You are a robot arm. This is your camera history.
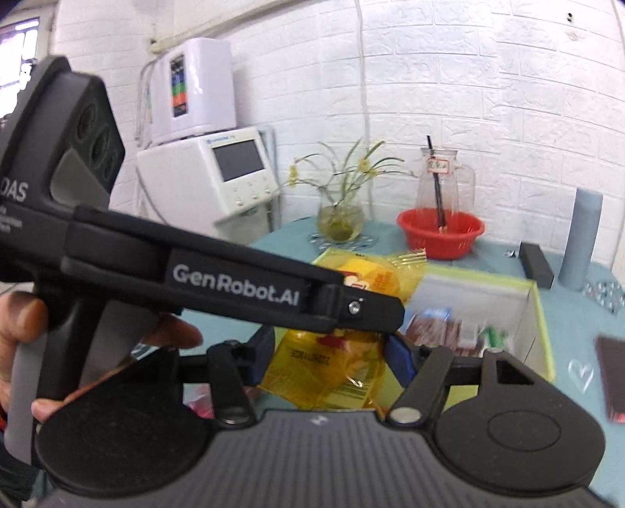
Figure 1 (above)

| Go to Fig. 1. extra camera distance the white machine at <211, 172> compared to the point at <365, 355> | 53.3 cm |
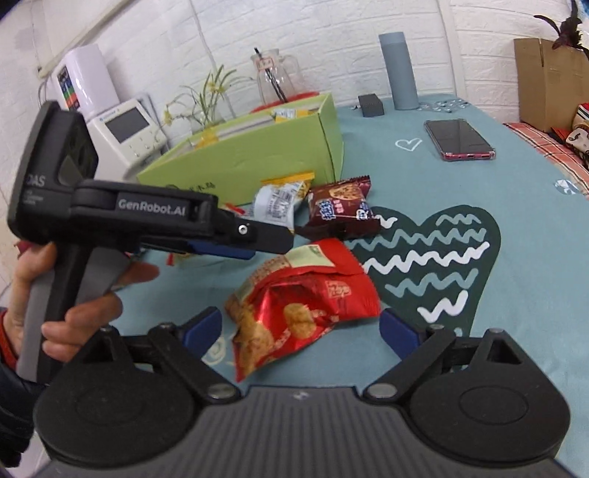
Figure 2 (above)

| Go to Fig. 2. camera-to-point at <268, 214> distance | 27.1 cm |
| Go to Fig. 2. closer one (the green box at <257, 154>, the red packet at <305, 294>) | The red packet |
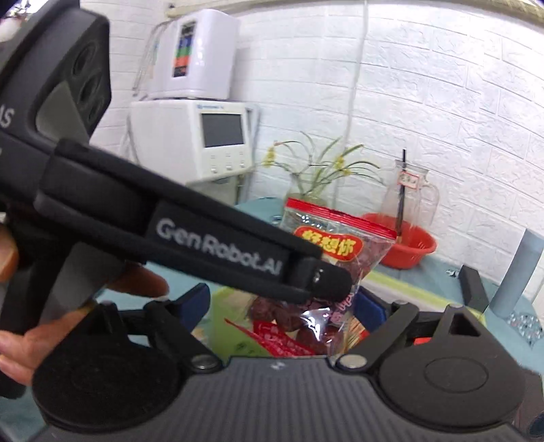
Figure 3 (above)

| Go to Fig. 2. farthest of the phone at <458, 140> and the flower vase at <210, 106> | The flower vase |
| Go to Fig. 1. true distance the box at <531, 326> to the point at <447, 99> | 51.8 cm |
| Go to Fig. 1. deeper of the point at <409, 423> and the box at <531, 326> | The box at <531, 326> |
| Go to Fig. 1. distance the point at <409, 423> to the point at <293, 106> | 81.9 cm |
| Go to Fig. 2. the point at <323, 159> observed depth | 29.3 cm |
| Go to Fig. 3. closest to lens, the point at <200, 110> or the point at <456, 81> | The point at <456, 81> |
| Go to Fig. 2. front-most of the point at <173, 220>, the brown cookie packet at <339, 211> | The point at <173, 220> |
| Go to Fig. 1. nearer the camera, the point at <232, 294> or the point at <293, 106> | The point at <232, 294> |
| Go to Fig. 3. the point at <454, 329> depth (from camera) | 7.5 cm |
